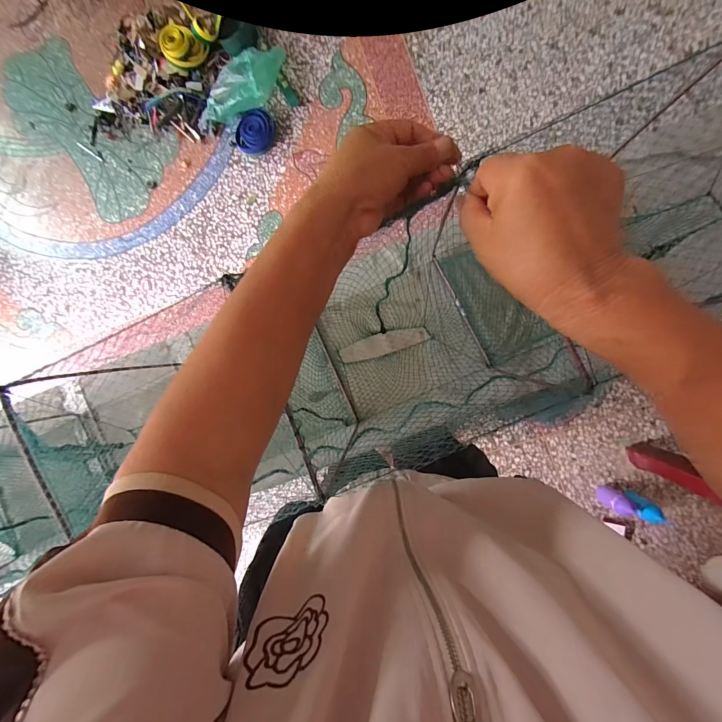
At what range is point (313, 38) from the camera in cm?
120.4

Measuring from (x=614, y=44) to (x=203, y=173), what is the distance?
1476 mm

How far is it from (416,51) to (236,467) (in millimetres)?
1530

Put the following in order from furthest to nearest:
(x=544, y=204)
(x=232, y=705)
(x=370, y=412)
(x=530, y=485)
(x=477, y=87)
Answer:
(x=477, y=87)
(x=370, y=412)
(x=530, y=485)
(x=544, y=204)
(x=232, y=705)

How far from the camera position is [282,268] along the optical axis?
0.205m

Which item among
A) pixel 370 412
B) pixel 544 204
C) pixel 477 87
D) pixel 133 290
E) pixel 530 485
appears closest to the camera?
pixel 544 204

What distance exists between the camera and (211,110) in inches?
46.44

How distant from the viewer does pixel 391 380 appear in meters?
0.530

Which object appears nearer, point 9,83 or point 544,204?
point 544,204

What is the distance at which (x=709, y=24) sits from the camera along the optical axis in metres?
1.038

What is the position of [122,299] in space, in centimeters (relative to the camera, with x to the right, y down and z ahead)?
(-94.0, -24.4, 129.5)

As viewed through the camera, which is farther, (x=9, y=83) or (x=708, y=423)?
(x=9, y=83)

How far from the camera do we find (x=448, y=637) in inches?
6.62

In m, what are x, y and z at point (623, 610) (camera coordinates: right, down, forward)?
(0.156, 0.148, 0.195)

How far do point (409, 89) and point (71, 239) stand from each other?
142.2 centimetres

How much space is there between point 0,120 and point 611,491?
109.21 inches

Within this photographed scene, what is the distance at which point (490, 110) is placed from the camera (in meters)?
1.146

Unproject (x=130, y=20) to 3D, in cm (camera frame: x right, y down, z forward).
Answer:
(-88.6, -130.6, 126.2)

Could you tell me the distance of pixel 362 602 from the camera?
0.603ft

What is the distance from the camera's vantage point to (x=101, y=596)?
0.129 metres

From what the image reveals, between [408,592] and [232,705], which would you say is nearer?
[232,705]

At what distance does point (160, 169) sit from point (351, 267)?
4.623 feet

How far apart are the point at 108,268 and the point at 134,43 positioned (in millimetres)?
848
